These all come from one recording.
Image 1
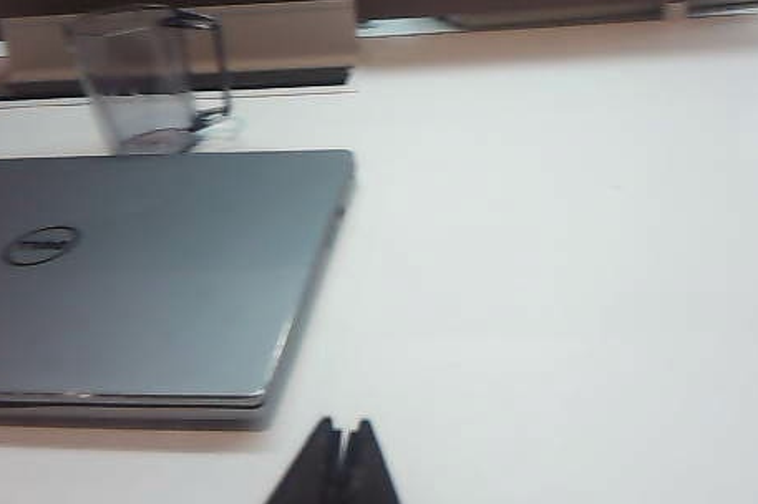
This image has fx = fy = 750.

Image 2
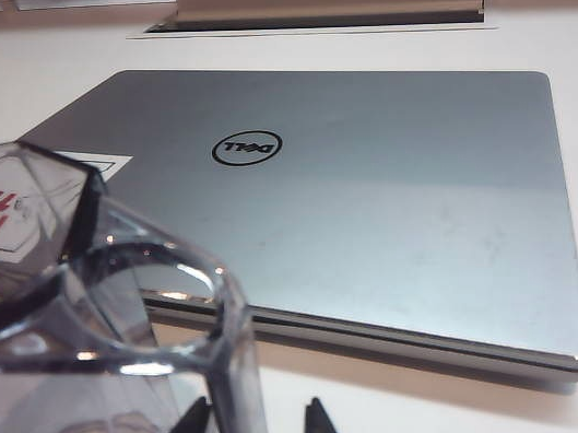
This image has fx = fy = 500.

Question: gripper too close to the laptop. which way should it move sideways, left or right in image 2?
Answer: Left

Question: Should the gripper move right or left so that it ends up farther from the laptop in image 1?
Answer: Right

